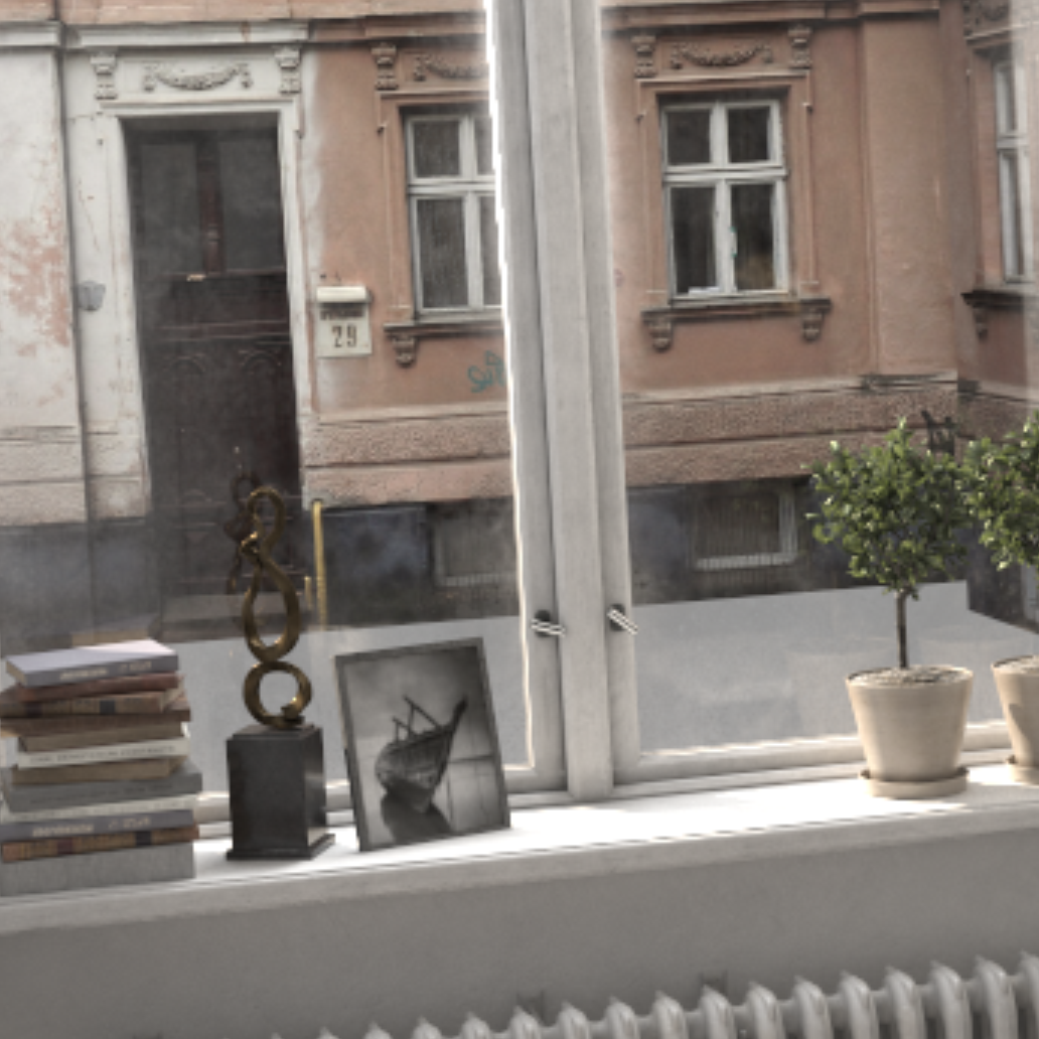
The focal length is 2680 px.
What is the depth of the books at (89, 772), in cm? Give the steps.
Opposite edges: (11, 773), (184, 765)
True size ≈ 22.9 cm
Size in pixels = sqrt((184 - 11)^2 + (773 - 765)^2) = 173 px
Distance = focal length * true size / size in pixels = 2680 * 22.9 / 173 = 354.8 cm
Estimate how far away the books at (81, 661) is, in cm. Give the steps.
Opposite edges: (7, 672), (176, 655)
True size ≈ 22.4 cm
Size in pixels = sqrt((176 - 7)^2 + (672 - 655)^2) = 170 px
Distance = focal length * true size / size in pixels = 2680 * 22.4 / 170 = 353.1 cm
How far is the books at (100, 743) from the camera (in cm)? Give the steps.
Opposite edges: (14, 749), (187, 745)
True size ≈ 22.8 cm
Size in pixels = sqrt((187 - 14)^2 + (749 - 745)^2) = 173 px
Distance = focal length * true size / size in pixels = 2680 * 22.8 / 173 = 353.2 cm
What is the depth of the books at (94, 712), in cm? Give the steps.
Opposite edges: (0, 721), (188, 702)
True size ≈ 25.0 cm
Size in pixels = sqrt((188 - 0)^2 + (721 - 702)^2) = 189 px
Distance = focal length * true size / size in pixels = 2680 * 25.0 / 189 = 354.5 cm
